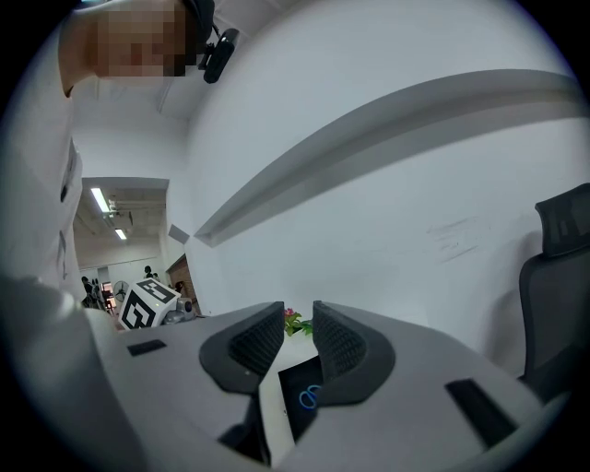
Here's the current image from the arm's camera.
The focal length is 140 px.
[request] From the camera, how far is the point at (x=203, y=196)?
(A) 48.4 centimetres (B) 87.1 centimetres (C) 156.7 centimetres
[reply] B
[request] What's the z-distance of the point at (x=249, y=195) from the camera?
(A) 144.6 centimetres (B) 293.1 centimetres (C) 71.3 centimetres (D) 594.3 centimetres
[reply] C
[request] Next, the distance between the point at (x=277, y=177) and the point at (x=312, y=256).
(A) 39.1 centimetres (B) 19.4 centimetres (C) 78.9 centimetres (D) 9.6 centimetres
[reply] A
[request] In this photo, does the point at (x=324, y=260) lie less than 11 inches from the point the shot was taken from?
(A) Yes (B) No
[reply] B
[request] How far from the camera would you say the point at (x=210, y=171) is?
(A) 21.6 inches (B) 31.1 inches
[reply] B
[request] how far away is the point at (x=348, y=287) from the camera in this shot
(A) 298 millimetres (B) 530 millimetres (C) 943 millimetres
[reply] B
